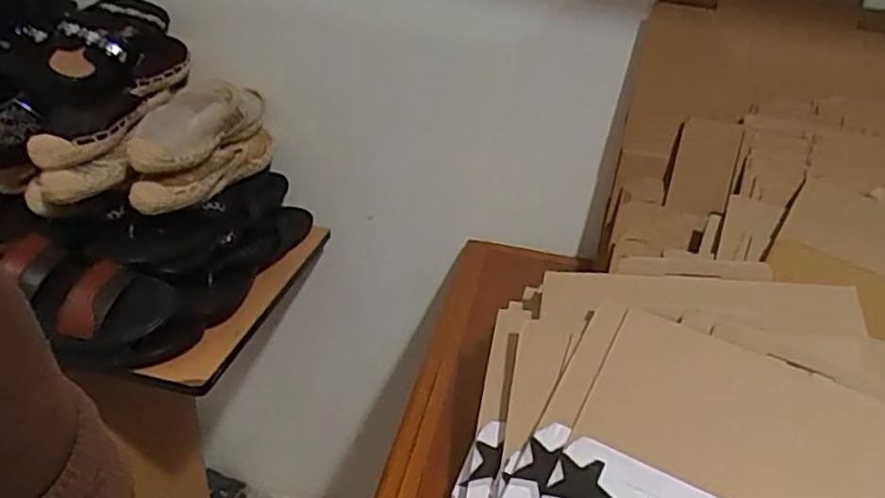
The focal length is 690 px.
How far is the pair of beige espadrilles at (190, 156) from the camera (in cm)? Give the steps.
Opposite edges: (129, 188), (264, 114)
Physical size ≈ 20.5 cm
Size in pixels = √((264 − 129)² + (188 − 114)²) = 154 px
Depth = focal length × physical size / size in pixels = 690 × 20.5 / 154 = 91.9 cm
